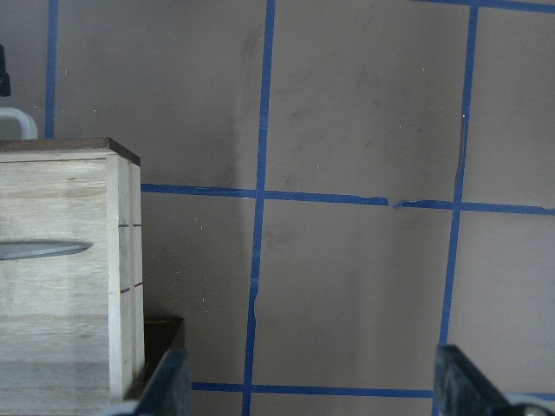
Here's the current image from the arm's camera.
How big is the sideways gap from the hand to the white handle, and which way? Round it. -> Close to 22 centimetres to the left.
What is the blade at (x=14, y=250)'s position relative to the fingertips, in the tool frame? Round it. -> To get to the blade at (x=14, y=250): 24 centimetres to the left, 0 centimetres up and 19 centimetres forward.
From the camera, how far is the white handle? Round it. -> Approximately 33 centimetres.
